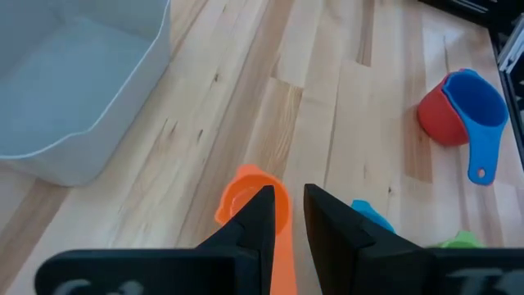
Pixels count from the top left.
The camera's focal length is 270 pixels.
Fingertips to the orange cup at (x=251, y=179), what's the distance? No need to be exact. 13 cm
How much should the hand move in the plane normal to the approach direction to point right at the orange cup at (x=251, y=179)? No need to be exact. left: 2 cm, down: 5 cm
